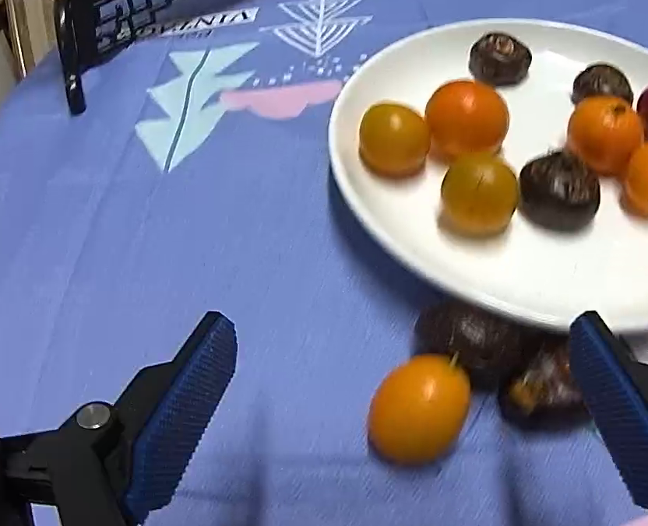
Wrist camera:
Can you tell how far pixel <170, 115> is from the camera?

339 millimeters.

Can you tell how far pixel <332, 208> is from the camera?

256 millimeters.

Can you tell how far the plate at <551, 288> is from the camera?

196 millimeters.

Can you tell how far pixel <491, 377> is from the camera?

166 millimeters.

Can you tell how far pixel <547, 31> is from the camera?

291 millimeters.

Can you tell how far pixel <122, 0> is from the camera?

394 millimeters.

